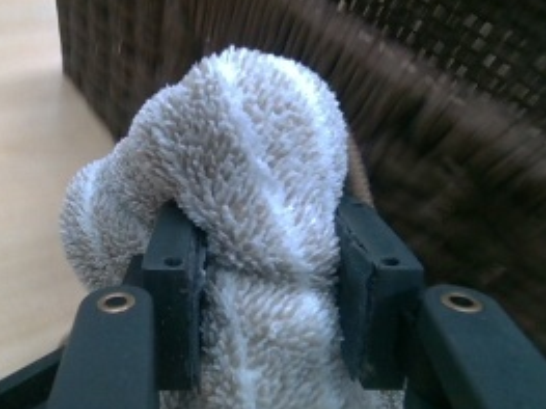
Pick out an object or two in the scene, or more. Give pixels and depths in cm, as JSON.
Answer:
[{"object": "white terry towel", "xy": [243, 165], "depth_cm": 8.9}]

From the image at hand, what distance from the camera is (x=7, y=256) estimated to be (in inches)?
6.71

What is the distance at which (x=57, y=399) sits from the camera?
49mm

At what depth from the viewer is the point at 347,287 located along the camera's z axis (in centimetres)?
8.7

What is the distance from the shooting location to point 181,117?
3.57 inches

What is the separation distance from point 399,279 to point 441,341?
1.3 centimetres

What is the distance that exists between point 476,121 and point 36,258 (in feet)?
0.53

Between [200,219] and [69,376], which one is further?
[200,219]

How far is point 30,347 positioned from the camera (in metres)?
0.15

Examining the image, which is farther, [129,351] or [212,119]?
[212,119]

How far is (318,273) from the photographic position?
0.09 metres

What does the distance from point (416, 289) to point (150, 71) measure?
150 millimetres

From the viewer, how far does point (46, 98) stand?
0.25m

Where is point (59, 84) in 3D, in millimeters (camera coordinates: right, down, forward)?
(-132, -75, 263)

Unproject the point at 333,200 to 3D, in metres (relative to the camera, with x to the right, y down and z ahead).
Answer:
(0.012, -0.001, 0.095)

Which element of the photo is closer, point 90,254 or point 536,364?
point 536,364

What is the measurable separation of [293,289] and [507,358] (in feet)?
0.12

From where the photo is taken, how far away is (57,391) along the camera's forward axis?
50 millimetres
